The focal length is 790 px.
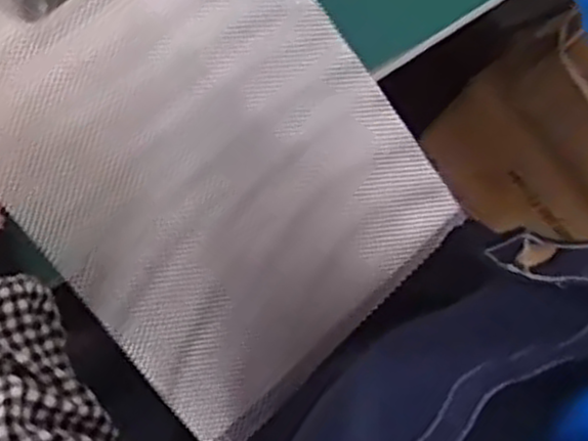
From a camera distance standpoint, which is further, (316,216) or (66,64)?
(316,216)

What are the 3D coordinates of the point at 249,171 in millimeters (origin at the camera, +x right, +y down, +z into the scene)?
(-31, -34, 553)

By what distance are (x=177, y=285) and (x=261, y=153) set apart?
108mm

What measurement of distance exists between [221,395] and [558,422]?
0.299 m

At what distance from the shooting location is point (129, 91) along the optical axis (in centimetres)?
51.2

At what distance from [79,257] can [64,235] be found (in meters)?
0.017

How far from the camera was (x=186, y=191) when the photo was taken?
1.764 ft

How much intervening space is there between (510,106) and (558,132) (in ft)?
0.182

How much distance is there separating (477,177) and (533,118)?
0.128m

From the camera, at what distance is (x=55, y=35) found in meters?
0.488

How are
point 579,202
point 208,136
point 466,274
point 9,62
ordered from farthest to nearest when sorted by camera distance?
point 579,202 → point 466,274 → point 208,136 → point 9,62

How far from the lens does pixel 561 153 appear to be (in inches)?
33.90

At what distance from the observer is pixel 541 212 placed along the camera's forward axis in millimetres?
923

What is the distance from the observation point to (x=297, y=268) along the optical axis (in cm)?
57.5

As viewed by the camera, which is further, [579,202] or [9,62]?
[579,202]

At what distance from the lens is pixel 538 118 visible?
85.9 centimetres

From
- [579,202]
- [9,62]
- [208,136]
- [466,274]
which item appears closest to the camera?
[9,62]

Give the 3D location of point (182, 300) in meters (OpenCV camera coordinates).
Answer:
(-0.076, 0.054, 0.542)

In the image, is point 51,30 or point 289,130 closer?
point 51,30

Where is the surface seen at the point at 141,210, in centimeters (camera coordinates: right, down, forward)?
(-10.2, -0.7, 52.5)

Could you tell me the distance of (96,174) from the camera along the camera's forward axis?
1.664ft

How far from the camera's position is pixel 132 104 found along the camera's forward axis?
514mm

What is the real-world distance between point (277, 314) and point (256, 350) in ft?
0.095
